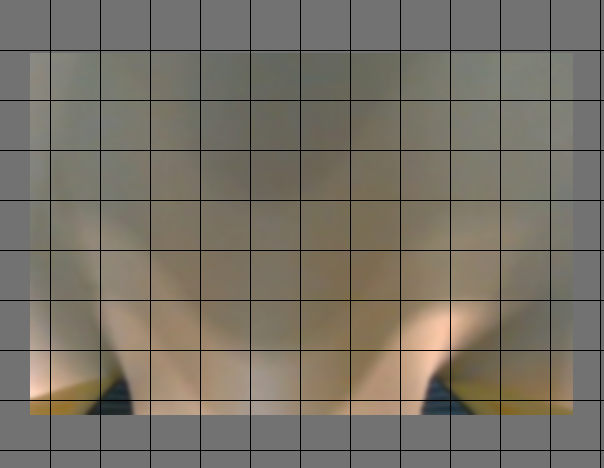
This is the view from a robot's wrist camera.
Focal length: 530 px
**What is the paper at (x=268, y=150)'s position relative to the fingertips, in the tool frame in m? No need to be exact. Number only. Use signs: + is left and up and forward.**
(0.00, 0.05, 0.00)

